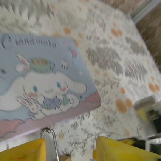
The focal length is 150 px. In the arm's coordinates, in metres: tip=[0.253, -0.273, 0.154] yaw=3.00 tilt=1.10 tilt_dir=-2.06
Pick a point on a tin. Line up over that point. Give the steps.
Tin: at (22, 83)
Spot straight below the gripper: (33, 156)
Gap right in the image ≈ -0.024 m
Gap up in the image ≈ 0.076 m
Image right, in the arm's axes = (cos(yaw), sin(yaw)) = (cos(3.00), sin(3.00)) = (-0.990, 0.141)
Image up, in the arm's axes = (-sin(yaw), cos(yaw)) = (-0.141, -0.990)
Move = gap right × image right + gap up × image up = -0.024 × (-0.990, 0.141) + 0.076 × (-0.141, -0.990) = (0.013, -0.079) m
New position = tip + move = (0.253, -0.273) + (0.013, -0.079) = (0.266, -0.352) m
Length of the move = √(0.013² + (-0.079)²) = 0.080 m
Lined up before moving (within 0.02 m)? 0.080 ≥ 0.02, so no
